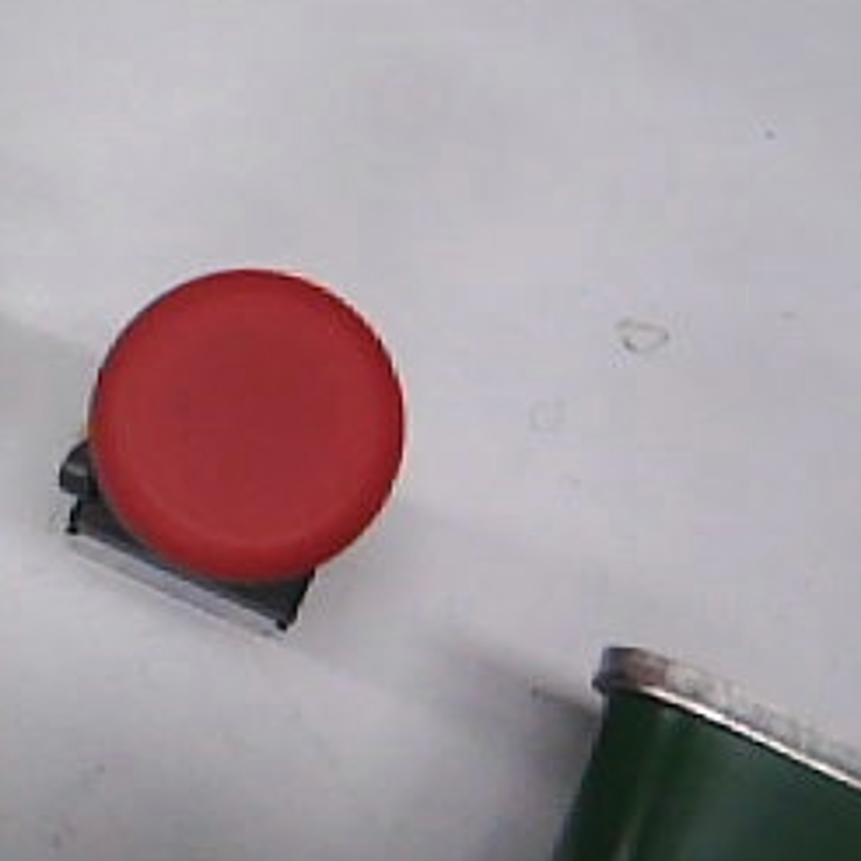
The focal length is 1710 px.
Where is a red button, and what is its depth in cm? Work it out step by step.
Position in the image: (246, 414)
Edge pixels: (137, 536), (357, 316)
Apparent span = sqrt((357 - 137)^2 + (536 - 316)^2) = 311 px
Real span ≈ 3.8 cm
Depth = focal length * real span / apparent span = 1710 * 3.8 / 311 = 20.9 cm
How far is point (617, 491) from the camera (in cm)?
29.0
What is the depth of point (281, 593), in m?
0.24
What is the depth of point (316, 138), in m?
0.30
